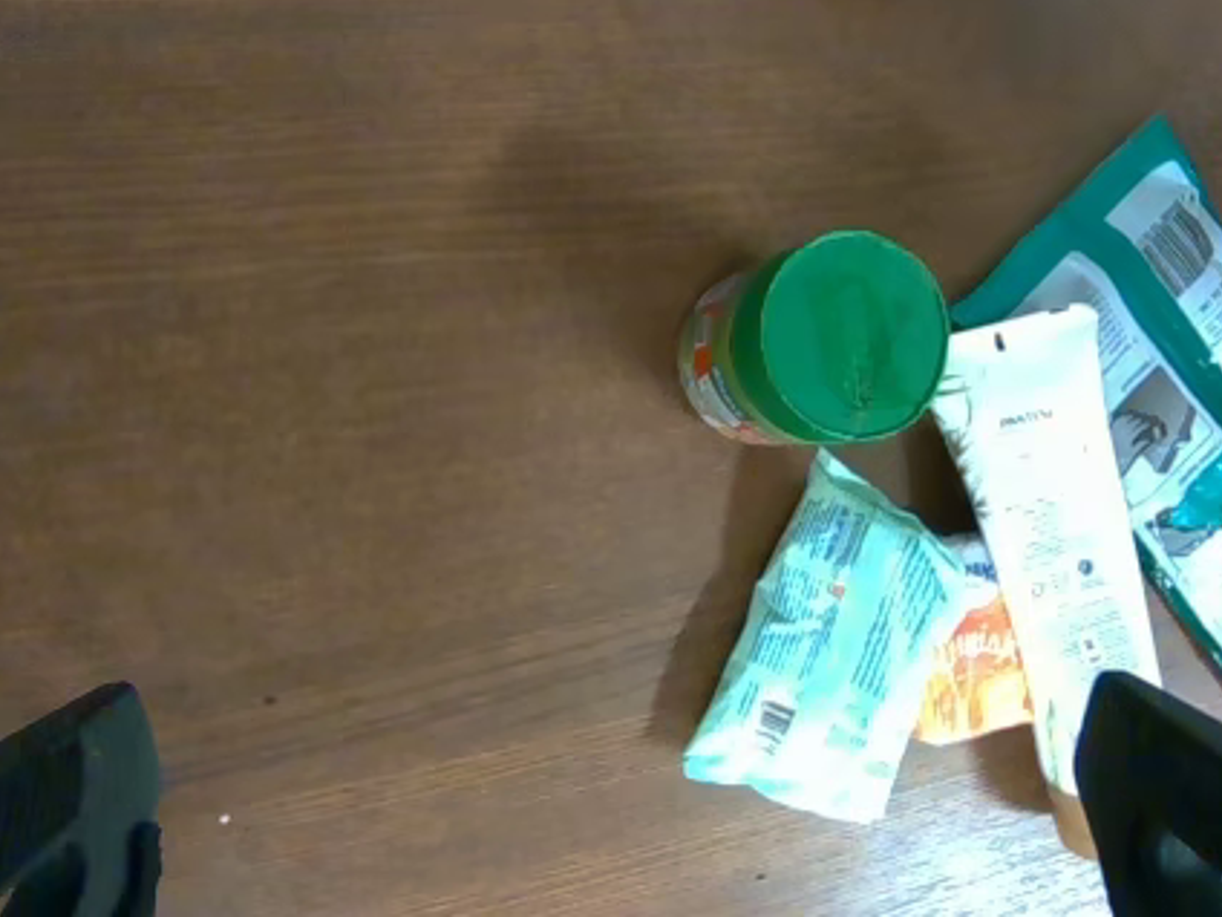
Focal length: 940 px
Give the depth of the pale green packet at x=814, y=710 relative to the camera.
Approximately 34.0 cm.
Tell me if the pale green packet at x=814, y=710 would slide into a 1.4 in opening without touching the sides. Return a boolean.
false
